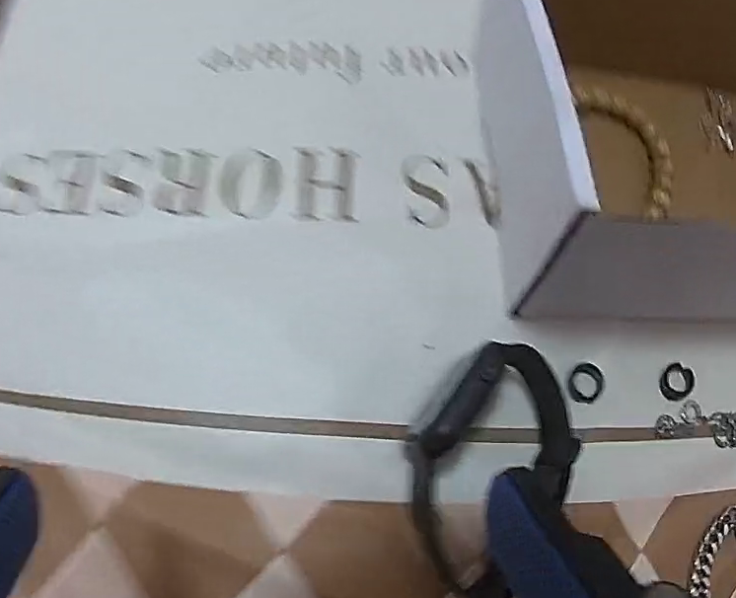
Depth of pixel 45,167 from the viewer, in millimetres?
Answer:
Depth: 216mm.
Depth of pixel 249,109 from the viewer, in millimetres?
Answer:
Depth: 229mm.
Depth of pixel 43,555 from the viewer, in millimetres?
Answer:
Depth: 165mm.
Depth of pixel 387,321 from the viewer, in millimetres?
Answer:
Depth: 201mm.
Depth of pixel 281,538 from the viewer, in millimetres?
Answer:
Depth: 174mm.
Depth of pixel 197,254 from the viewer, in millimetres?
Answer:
Depth: 206mm.
